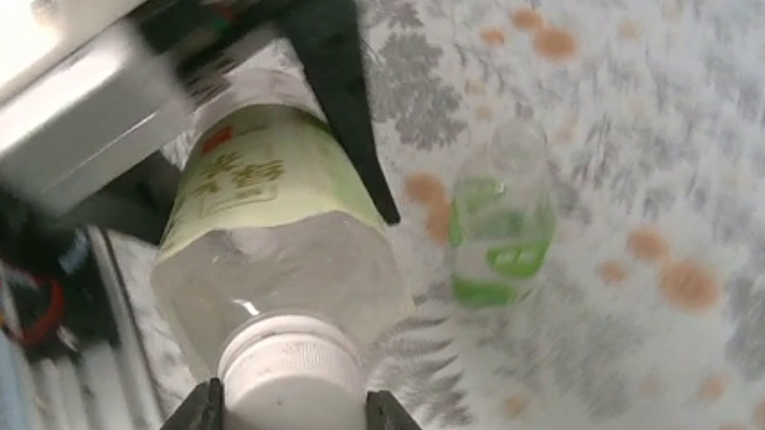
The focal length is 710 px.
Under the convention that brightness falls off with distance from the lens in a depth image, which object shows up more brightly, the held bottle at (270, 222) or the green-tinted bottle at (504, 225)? the held bottle
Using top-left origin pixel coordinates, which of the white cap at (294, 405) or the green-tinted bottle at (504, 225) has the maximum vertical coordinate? the white cap
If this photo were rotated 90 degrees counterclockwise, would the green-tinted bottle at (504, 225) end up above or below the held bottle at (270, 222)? above
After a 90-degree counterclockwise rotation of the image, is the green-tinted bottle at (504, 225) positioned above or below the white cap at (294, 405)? above
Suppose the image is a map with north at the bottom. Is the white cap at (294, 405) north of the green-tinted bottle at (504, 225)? yes
